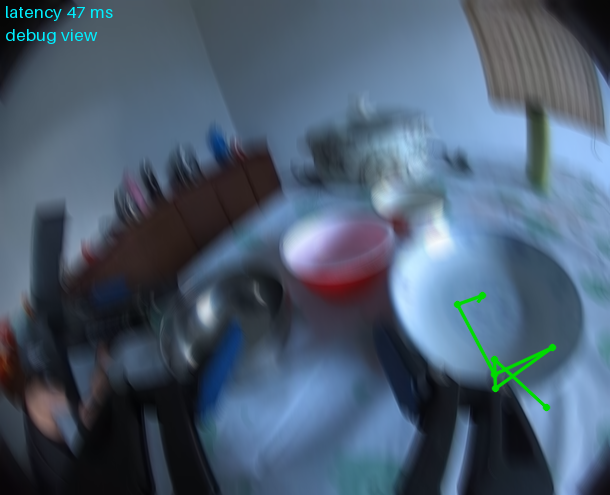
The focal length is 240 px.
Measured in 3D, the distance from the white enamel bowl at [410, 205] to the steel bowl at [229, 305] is 28.4 centimeters.
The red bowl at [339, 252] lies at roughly 28.8 centimeters from the camera.
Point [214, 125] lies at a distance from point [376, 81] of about 175.5 centimeters.
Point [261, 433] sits 14.3 centimeters from the camera.
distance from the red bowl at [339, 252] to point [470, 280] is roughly 15.9 centimeters
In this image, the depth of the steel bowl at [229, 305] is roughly 22.4 centimeters.
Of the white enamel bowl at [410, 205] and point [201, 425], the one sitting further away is the white enamel bowl at [410, 205].
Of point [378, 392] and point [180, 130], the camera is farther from point [180, 130].
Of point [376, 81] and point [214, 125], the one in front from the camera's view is point [376, 81].
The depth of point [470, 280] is 17.3 centimeters.
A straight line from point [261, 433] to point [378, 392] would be 9.6 centimeters long.
